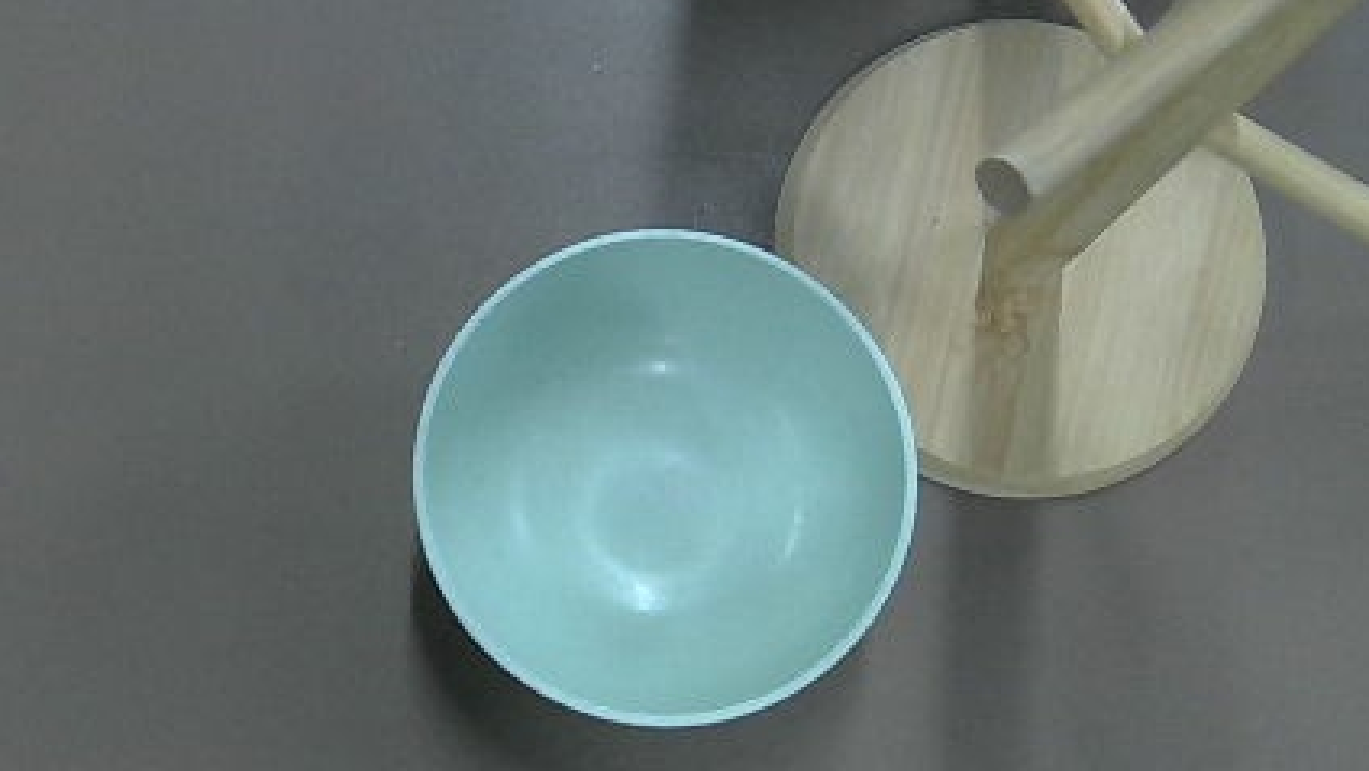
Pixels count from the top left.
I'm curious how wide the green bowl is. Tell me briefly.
Approximately 0.133 meters.
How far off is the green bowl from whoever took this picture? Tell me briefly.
0.441 meters from the camera.
